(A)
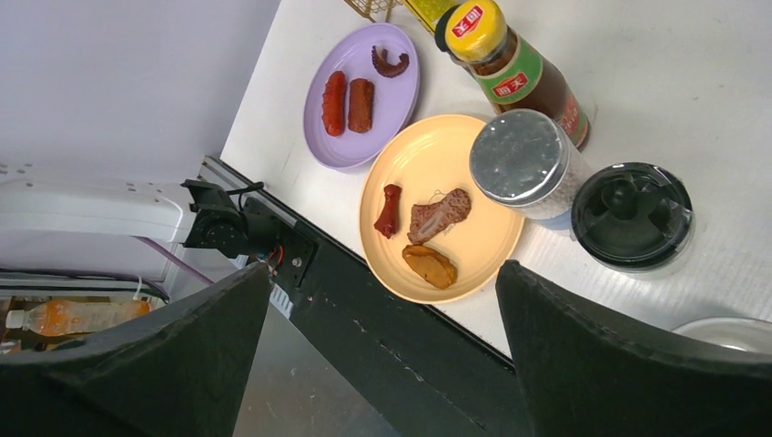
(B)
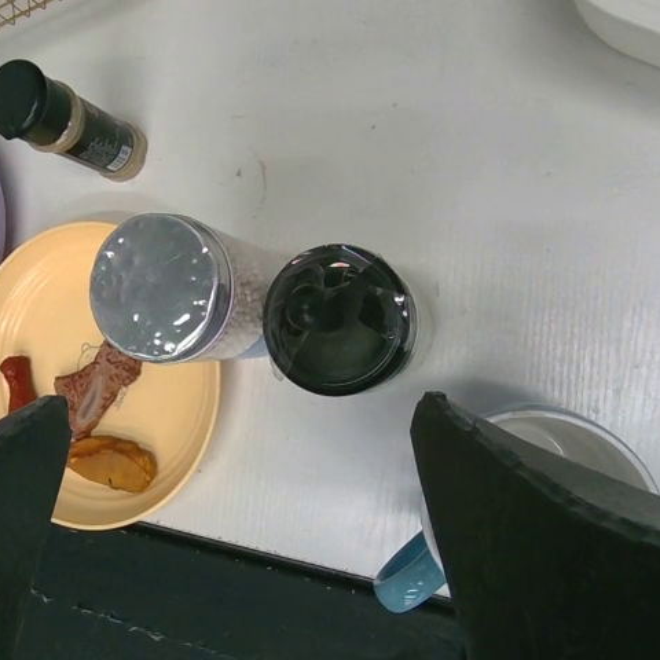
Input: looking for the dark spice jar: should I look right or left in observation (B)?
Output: Left
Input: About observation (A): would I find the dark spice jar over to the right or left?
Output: Right
